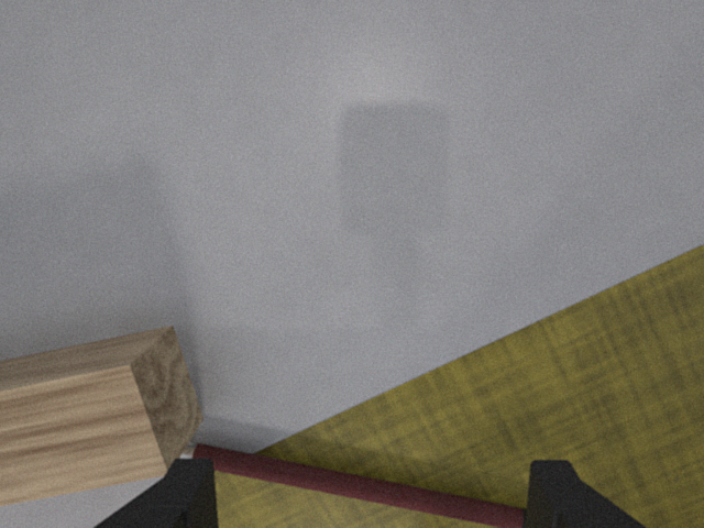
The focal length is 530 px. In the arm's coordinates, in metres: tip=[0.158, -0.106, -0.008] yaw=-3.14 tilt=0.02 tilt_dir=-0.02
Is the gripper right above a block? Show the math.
Block: pixel (47, 424)
Going straight down, the gripper lands at: (375, 362)
Offset right in the picture ≈ -0.094 m
Offset up in the picture ≈ -0.006 m
Picture right, in the arm's axes = (cos(yaw), sin(yaw)) = (cos(-3.14), sin(-3.14)) = (-1.000, -0.002)
Picture up, in the arm's axes = (-sin(yaw), cos(yaw)) = (0.002, -1.000)
Move = offset right × picture right + offset up × picture up = -0.094 × (-1.000, -0.002) + (-0.006) × (0.002, -1.000) = (0.094, 0.006) m
Goal = tip + move = (0.158, -0.106) + (0.094, 0.006) = (0.252, -0.100) m
Length of the move = √(0.094² + 0.006²) = 0.094 m
Lined up (within 0.02 m)? 0.094 ≥ 0.02, so no
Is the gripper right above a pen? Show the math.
Pen: pixel (359, 486)
Going straight down, the gripper lands at: (375, 362)
Offset right in the picture ≈ -0.005 m
Offset up in the picture ≈ -0.043 m
Picture right, in the arm's axes = (cos(yaw), sin(yaw)) = (cos(-3.14), sin(-3.14)) = (-1.000, -0.002)
Picture up, in the arm's axes = (-sin(yaw), cos(yaw)) = (0.002, -1.000)
Move = offset right × picture right + offset up × picture up = -0.005 × (-1.000, -0.002) + (-0.043) × (0.002, -1.000) = (0.005, 0.043) m
Goal = tip + move = (0.158, -0.106) + (0.005, 0.043) = (0.163, -0.063) m
Length of the move = √(0.005² + 0.043²) = 0.043 m
Lined up (within 0.02 m)? 0.043 ≥ 0.02, so no
